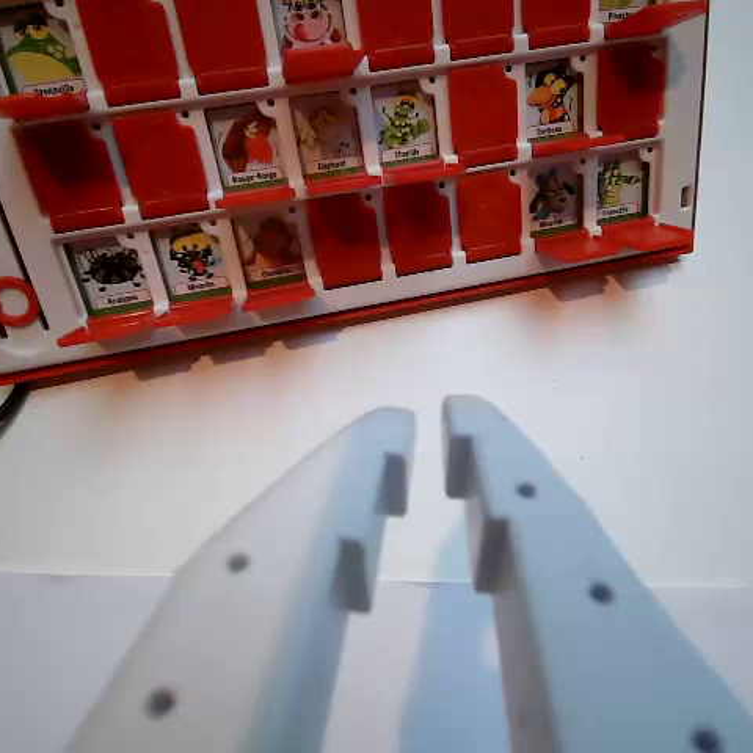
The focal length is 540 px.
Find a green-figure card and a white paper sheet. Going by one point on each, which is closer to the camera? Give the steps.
Green-figure card: at (408, 123), depth ≈ 21.7 cm
White paper sheet: at (0, 659), depth ≈ 18.9 cm
Compare the depths: 18.9 < 21.7
Closer to the camera: white paper sheet
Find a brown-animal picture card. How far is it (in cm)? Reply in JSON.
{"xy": [251, 149], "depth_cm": 21.2}
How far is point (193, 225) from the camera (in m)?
0.217
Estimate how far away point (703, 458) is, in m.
0.224
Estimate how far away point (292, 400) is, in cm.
23.0
